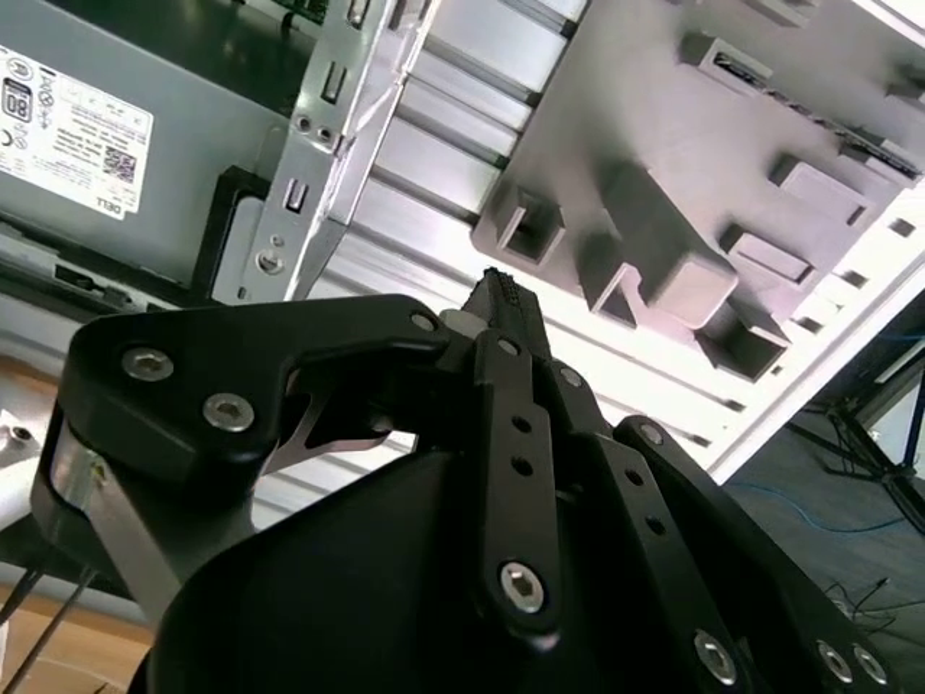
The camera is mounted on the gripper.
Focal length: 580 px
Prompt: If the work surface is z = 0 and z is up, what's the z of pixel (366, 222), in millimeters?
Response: Pixel (366, 222) is 0 mm above the work surface.

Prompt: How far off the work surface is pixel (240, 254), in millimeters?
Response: Relative to the work surface, the height of pixel (240, 254) is 166 mm.

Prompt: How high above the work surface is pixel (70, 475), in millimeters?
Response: Measured up from the work surface, pixel (70, 475) is at 290 mm.

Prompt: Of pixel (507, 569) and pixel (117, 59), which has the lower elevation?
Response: Of pixel (507, 569) and pixel (117, 59), pixel (117, 59) is lower.

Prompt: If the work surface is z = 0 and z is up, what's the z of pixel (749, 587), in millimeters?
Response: Relative to the work surface, the height of pixel (749, 587) is 287 mm.

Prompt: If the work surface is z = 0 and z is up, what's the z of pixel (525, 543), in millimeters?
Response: Relative to the work surface, the height of pixel (525, 543) is 298 mm.

